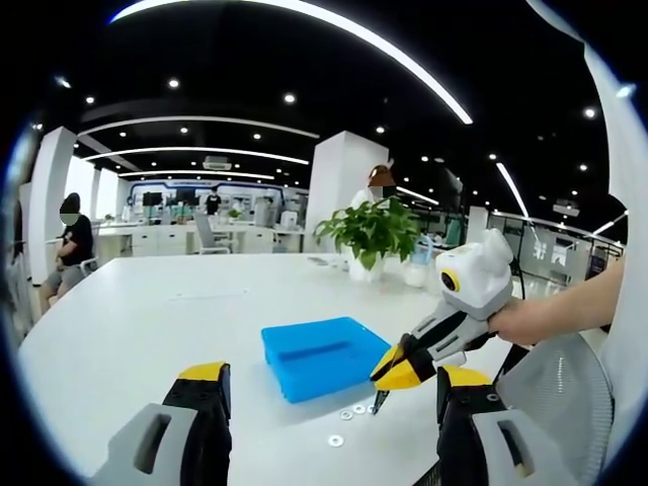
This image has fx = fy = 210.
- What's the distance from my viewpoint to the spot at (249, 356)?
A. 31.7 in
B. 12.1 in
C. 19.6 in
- B
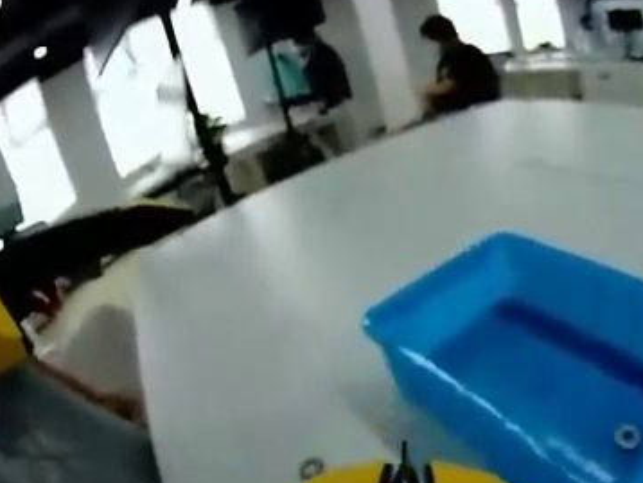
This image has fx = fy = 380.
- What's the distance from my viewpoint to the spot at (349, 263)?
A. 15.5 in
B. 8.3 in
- A
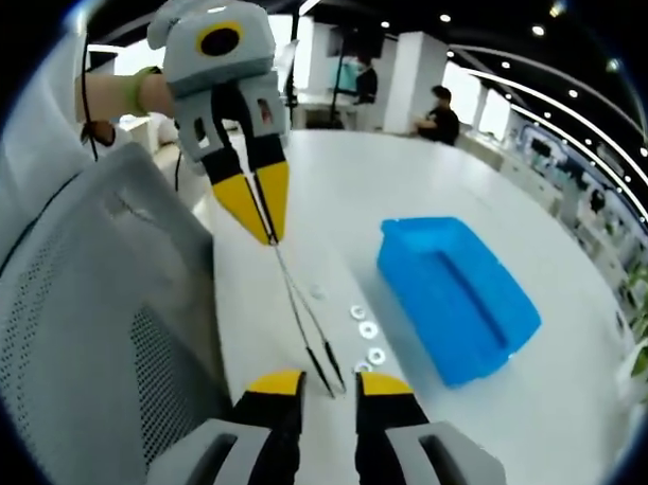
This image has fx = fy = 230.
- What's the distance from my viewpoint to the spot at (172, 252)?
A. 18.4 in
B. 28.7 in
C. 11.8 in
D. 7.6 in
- D
